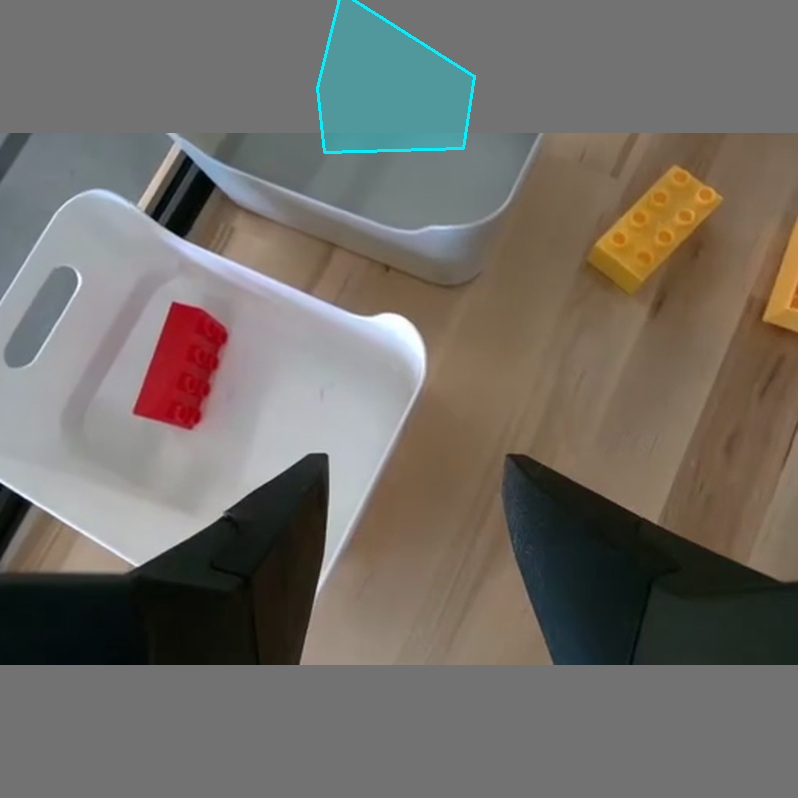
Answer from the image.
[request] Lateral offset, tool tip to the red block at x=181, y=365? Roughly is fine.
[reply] 12 cm left.
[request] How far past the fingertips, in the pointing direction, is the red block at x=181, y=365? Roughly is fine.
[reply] Approx. 15 cm.
